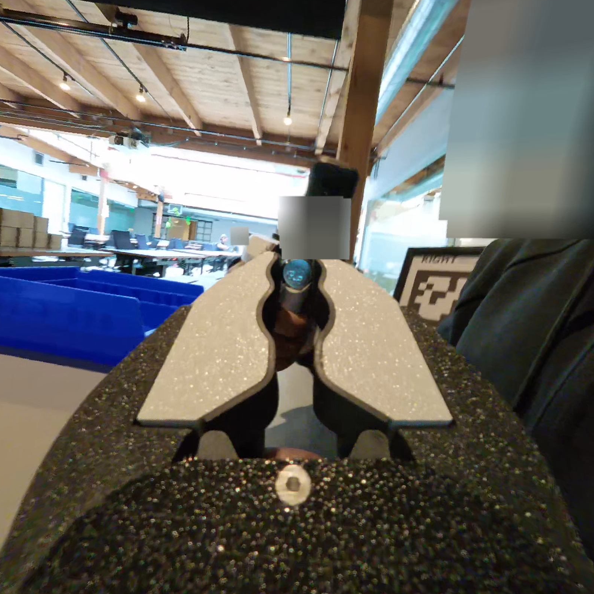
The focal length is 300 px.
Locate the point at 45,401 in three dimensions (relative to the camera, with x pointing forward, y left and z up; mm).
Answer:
(322, 263, -109)

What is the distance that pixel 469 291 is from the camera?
1.098ft

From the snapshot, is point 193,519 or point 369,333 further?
point 369,333

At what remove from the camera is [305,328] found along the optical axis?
25.7 cm

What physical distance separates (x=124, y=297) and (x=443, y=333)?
0.403 metres

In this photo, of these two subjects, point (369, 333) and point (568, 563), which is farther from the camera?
point (369, 333)

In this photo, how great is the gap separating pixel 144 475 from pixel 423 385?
2.41 inches

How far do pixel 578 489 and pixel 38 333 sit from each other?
0.574 m

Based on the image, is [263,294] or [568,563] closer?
[568,563]

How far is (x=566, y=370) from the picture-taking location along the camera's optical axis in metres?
0.184

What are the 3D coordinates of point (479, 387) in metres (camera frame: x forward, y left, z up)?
(0.073, -0.044, -0.021)

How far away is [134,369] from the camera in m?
0.075

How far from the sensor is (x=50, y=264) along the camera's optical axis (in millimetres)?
2419

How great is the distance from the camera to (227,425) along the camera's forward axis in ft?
0.220

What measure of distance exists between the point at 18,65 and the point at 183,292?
6.389 m

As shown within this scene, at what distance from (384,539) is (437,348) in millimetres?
50

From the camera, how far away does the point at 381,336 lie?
3.37 inches

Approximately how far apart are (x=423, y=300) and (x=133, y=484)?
2.645 ft

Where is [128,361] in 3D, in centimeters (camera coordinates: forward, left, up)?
(7.7, 4.3, -1.6)

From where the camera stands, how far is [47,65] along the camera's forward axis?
14.217 ft

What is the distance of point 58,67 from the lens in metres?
4.323
